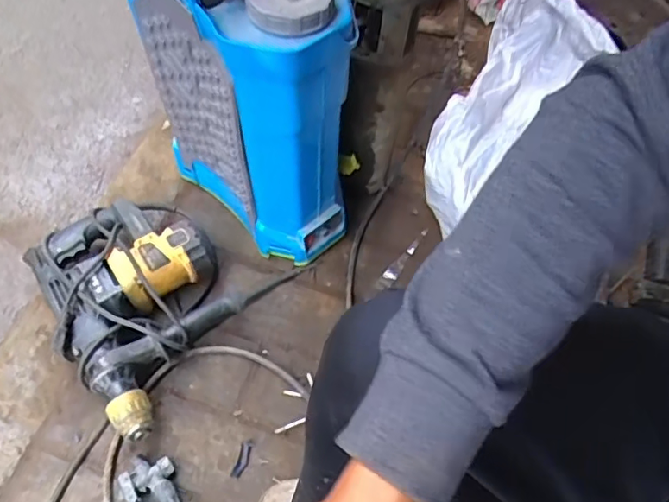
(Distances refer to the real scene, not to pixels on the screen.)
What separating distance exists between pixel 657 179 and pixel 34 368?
89.4 cm

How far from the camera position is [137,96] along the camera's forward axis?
1552 millimetres

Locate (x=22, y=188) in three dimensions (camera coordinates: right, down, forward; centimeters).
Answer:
(-71.7, -14.3, 131.3)

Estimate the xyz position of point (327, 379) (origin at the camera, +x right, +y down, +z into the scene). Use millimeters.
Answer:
(-4, 86, 376)

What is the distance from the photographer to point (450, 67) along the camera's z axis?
133.5 centimetres

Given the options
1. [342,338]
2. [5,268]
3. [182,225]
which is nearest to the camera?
[342,338]

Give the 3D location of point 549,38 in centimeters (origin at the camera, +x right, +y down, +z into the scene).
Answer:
(39.1, -38.6, 100.6)

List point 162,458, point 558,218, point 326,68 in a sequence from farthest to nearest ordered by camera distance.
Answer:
1. point 162,458
2. point 326,68
3. point 558,218

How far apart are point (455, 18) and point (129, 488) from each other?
1272 mm

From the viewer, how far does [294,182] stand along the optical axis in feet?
2.737

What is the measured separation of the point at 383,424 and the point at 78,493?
27.57 inches

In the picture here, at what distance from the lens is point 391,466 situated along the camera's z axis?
0.224 m

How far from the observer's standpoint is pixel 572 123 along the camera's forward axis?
25.3 cm

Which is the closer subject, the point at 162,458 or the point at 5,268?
the point at 162,458

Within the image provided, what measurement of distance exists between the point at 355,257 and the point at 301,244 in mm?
116

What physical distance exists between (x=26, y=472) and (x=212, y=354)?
0.956ft

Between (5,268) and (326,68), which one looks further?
(5,268)

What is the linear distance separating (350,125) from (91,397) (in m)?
0.581

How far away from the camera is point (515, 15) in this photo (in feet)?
3.364

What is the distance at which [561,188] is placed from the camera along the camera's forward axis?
0.245 m

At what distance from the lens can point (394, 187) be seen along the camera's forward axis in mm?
1099

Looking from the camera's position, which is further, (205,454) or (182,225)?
(182,225)

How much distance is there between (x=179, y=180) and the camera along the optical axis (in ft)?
3.653
